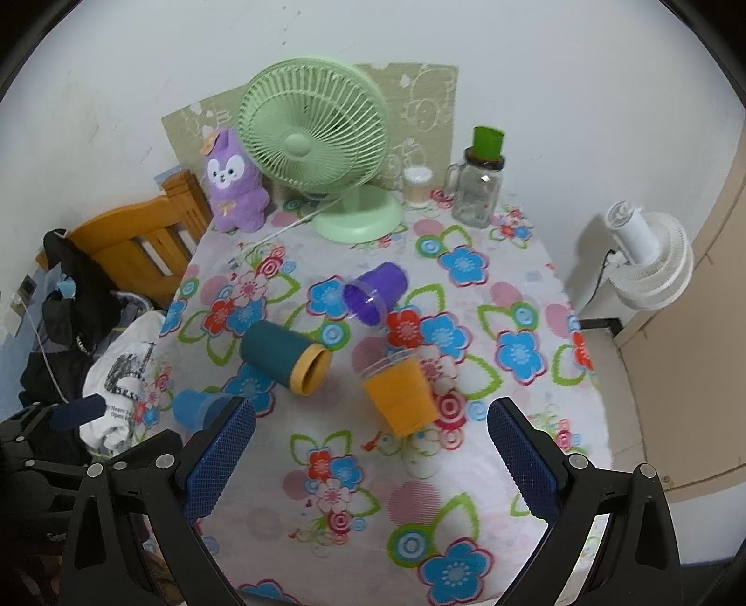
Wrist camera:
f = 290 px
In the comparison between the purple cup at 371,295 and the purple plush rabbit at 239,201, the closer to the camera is the purple cup.
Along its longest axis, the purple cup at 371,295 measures 9 cm.
